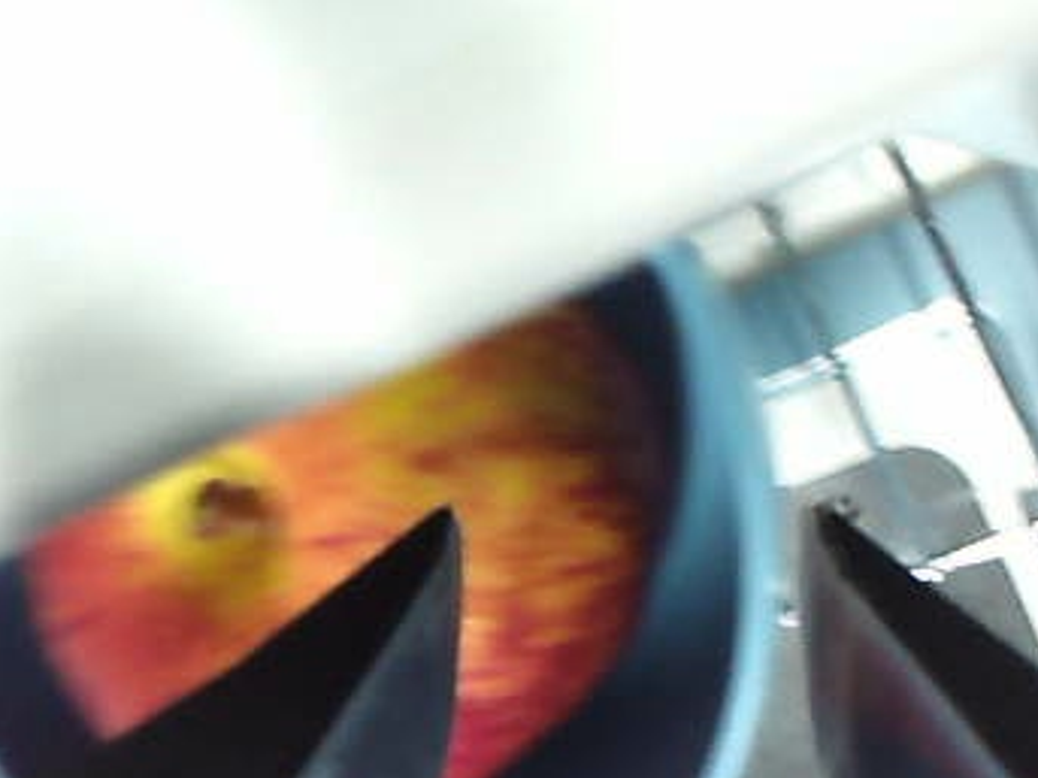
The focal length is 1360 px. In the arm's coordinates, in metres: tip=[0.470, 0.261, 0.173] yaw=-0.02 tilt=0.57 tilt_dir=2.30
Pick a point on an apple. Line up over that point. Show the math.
Apple: at (528, 434)
Going straight down, the gripper lands at: (726, 512)
Gap right in the picture ≈ -0.021 m
Gap up in the picture ≈ 0.009 m
Picture right, in the arm's axes = (cos(yaw), sin(yaw)) = (cos(-0.02), sin(-0.02)) = (1.000, -0.020)
Picture up, in the arm's axes = (-sin(yaw), cos(yaw)) = (0.020, 1.000)
Move = gap right * picture right + gap up * picture up = -0.021 * (1.000, -0.020) + 0.009 * (0.020, 1.000) = (-0.021, 0.009) m
Target = tip + move = (0.470, 0.261) + (-0.021, 0.009) = (0.449, 0.270) m
Distance to move = sqrt((-0.021)^2 + 0.009^2) = 0.023 m
Lined up already (within 0.02 m)? 0.023 >= 0.02, so no
